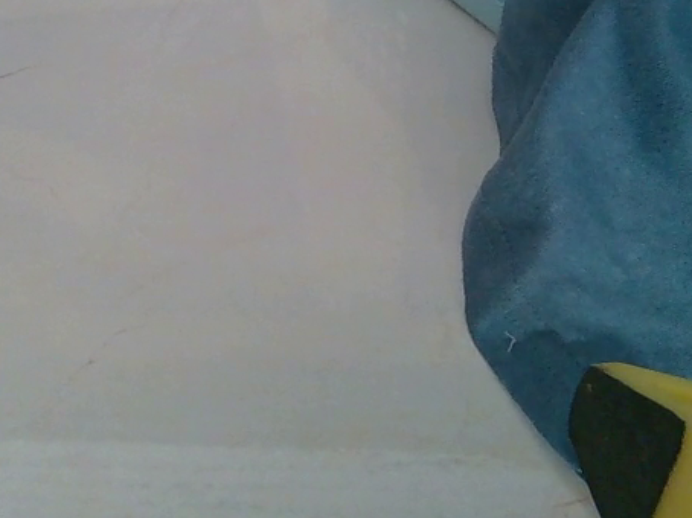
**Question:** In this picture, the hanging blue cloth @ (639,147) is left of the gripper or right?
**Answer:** right

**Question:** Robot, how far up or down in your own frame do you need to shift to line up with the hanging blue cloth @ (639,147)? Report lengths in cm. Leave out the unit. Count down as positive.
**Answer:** -1.7

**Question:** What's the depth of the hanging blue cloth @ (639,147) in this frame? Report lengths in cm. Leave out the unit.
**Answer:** 13.6

